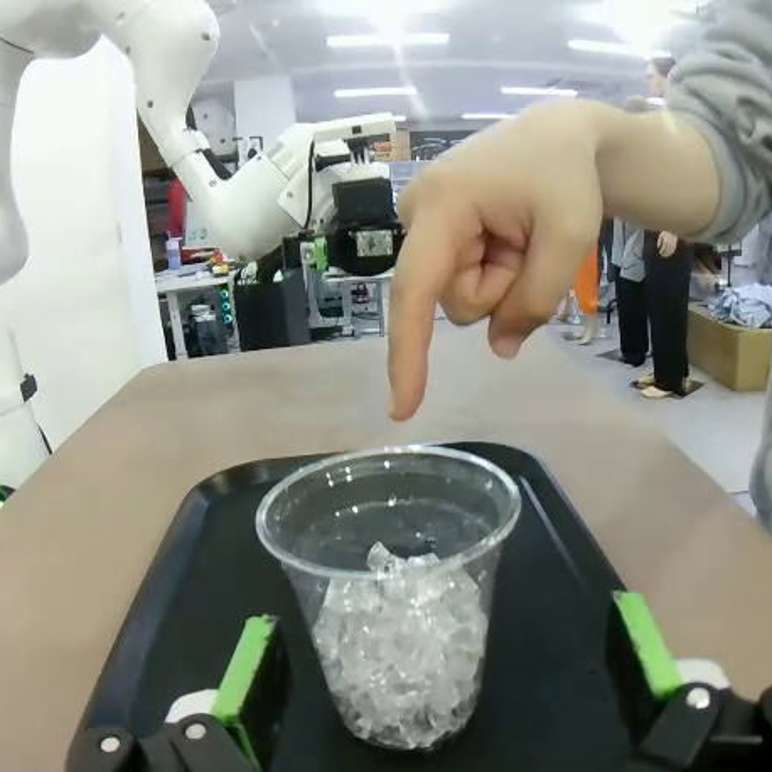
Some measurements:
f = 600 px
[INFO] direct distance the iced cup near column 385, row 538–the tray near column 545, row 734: 0.109 meters.
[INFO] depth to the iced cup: 0.244 meters.
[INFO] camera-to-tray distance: 0.228 meters.
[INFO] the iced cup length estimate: 0.113 meters.
